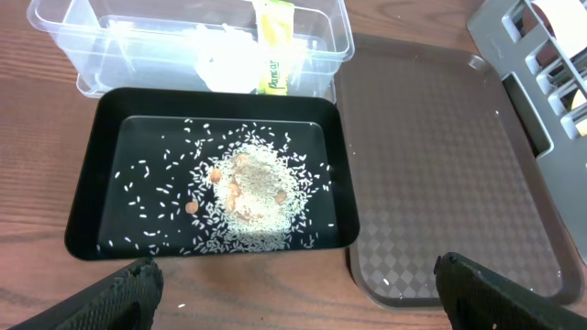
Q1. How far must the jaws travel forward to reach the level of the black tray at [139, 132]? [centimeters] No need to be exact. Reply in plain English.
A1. Approximately 26 centimetres.

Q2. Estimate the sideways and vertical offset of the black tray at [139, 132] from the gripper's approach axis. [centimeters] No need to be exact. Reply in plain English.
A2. Go 18 centimetres left and 5 centimetres down.

